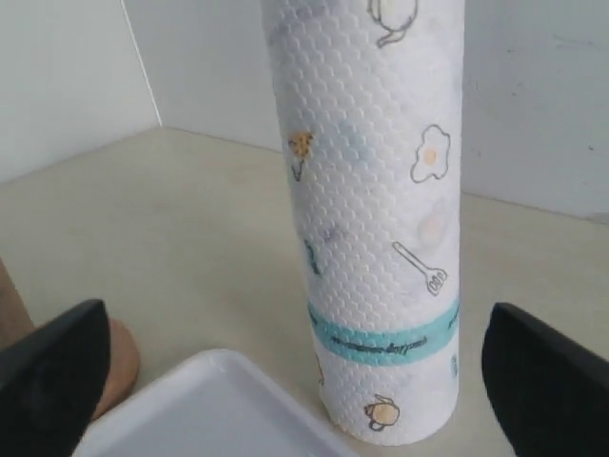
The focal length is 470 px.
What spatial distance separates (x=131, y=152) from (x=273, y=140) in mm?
299

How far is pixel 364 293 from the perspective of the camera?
21.2 cm

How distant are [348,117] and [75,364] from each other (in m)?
0.12

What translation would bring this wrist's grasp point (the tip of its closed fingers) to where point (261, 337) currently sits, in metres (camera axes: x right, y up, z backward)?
(-0.030, -0.062, -0.222)

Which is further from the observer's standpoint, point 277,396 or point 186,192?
point 186,192

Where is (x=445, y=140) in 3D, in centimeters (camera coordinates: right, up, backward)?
(5.7, 2.7, -18.8)

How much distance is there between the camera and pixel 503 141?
16.88 inches

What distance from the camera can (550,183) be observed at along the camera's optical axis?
41.2cm

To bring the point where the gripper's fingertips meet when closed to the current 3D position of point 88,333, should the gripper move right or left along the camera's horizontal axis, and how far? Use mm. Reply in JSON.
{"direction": "left", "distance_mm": 48}

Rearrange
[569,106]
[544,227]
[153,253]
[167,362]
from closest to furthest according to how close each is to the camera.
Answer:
1. [167,362]
2. [569,106]
3. [544,227]
4. [153,253]

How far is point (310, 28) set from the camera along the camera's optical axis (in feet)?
0.55

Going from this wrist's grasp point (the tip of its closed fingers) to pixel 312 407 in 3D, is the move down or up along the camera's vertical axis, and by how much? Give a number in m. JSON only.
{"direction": "down", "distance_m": 0.086}

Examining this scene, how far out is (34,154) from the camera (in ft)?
2.72

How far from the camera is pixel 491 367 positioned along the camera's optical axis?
116 millimetres

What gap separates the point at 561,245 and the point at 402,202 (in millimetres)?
250

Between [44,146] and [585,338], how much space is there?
2.802 ft

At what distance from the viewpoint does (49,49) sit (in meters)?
0.80

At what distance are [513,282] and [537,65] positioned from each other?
0.17m

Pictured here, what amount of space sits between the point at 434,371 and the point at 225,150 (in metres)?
0.58

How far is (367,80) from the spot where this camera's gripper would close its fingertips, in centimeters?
9.5

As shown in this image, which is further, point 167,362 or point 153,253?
point 153,253

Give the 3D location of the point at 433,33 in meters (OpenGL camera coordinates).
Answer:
(0.046, 0.061, -0.166)

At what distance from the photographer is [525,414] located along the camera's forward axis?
0.10 meters

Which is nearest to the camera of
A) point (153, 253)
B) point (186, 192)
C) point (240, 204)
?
point (153, 253)

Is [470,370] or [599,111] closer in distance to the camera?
[470,370]

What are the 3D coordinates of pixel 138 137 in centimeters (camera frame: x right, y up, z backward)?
(-32.3, 14.0, -92.5)

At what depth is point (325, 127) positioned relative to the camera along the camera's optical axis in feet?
0.59
